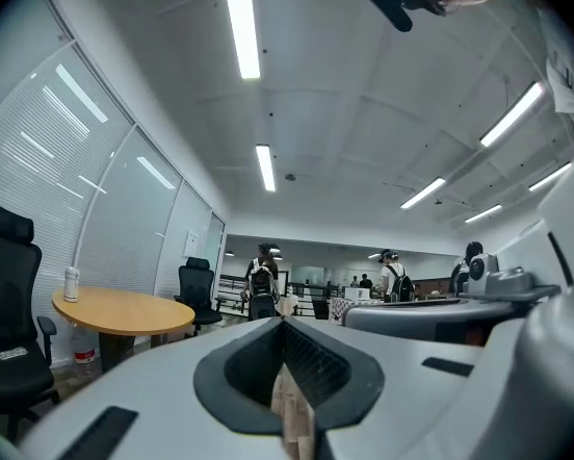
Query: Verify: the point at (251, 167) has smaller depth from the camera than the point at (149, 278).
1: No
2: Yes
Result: 1
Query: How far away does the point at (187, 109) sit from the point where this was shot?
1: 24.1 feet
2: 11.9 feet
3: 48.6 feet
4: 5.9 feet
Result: 4
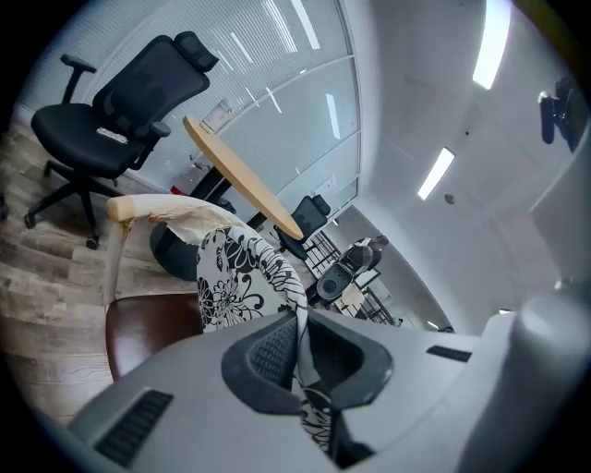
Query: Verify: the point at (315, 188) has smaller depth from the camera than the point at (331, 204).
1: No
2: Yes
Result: 2
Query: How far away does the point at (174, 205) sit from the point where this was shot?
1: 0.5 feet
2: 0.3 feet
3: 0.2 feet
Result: 1
